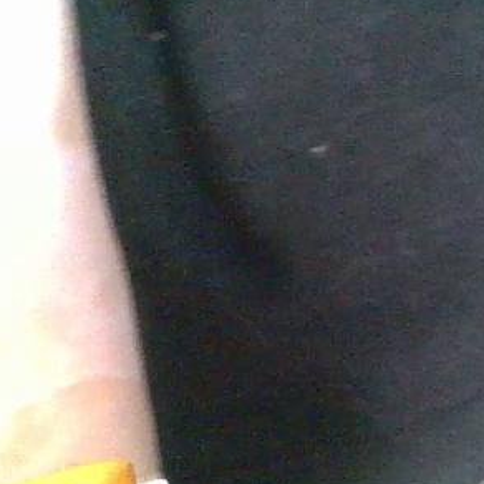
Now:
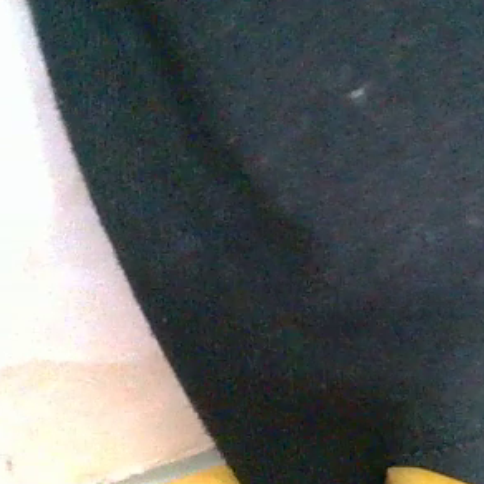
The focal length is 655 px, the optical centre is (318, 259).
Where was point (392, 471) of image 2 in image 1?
on the gripper
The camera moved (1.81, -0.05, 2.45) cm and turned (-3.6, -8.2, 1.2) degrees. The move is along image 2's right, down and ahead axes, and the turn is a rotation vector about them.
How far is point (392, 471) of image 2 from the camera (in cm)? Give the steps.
Match in image 1: it moves with the camera, so can't triangulate
Depth by eye ≈ 8.7 cm
